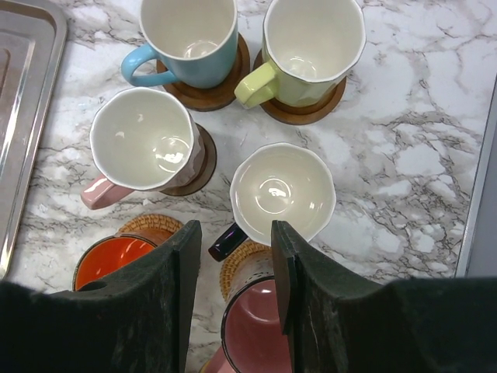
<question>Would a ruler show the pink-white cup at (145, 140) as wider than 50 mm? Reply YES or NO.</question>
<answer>YES</answer>
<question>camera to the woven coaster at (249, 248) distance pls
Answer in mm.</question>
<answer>352</answer>
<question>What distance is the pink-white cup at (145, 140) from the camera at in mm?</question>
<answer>312</answer>
